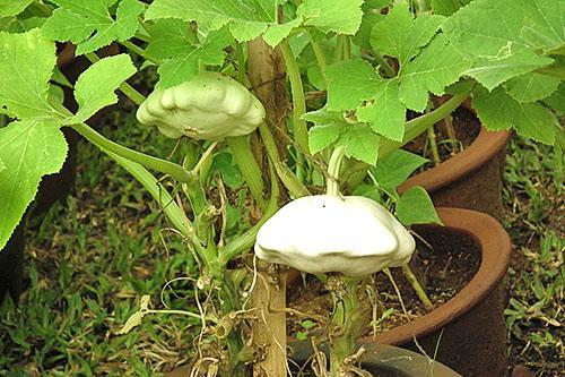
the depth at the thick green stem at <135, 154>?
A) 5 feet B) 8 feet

A

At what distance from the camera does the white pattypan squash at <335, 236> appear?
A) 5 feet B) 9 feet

A

